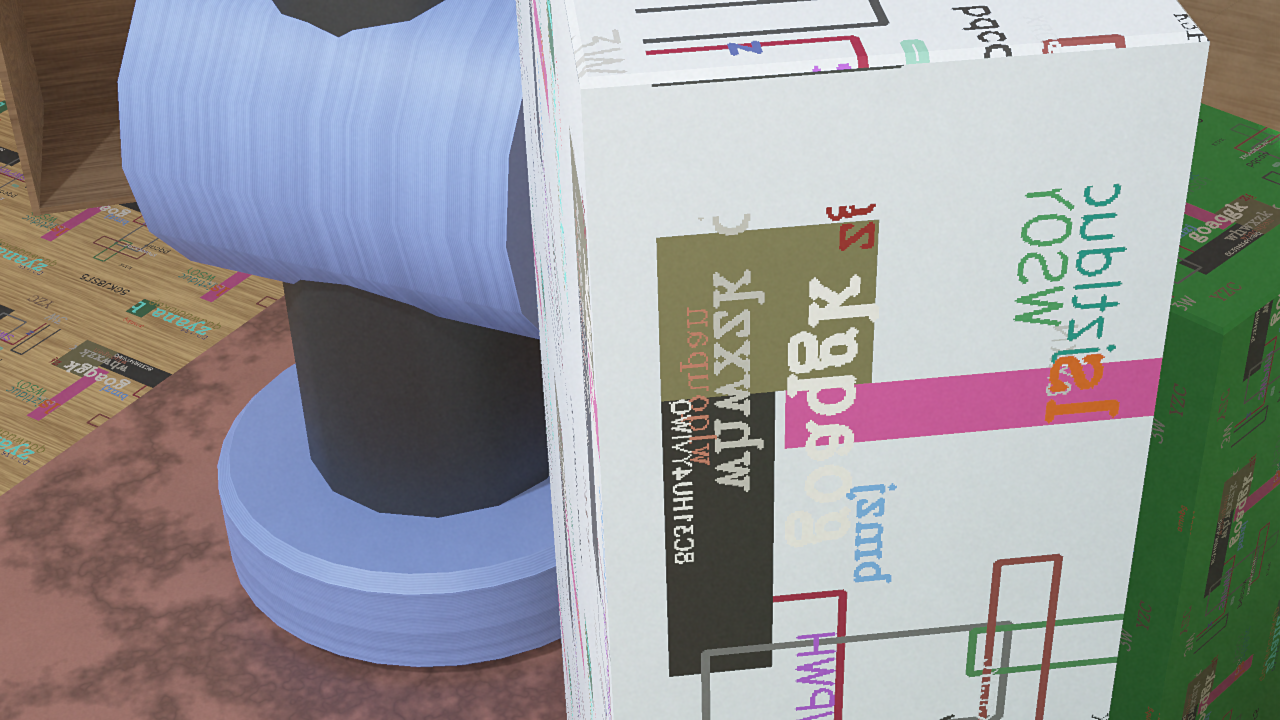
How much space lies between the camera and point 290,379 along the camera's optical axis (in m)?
0.613

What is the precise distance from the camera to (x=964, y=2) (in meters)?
0.192

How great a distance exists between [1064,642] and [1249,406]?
0.140m

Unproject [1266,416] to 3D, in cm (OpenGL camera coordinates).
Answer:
(11.5, -1.0, -36.1)

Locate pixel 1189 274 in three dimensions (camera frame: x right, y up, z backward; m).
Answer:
(0.097, 0.015, -0.347)

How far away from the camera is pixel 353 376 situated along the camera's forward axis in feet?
1.746

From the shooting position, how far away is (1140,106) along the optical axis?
7.44 inches

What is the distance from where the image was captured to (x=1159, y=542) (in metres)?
0.364

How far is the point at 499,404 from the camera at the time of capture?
1.775 ft

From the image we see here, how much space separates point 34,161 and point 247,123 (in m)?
1.748

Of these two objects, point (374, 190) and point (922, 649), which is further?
point (374, 190)

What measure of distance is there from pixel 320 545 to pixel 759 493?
35.3 centimetres

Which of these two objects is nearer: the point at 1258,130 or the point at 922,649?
the point at 922,649

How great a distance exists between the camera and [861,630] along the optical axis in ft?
0.736

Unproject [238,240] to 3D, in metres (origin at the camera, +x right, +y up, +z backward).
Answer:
(-0.104, 0.031, -0.510)

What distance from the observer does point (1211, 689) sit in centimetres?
40.0

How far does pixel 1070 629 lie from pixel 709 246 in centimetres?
7.0

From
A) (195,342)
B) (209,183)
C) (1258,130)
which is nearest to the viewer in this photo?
(1258,130)

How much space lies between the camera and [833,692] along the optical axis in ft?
0.753

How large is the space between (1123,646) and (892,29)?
0.740 feet

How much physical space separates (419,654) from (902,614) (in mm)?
341

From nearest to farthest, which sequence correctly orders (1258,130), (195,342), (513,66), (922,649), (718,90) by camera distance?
(718,90), (922,649), (1258,130), (513,66), (195,342)
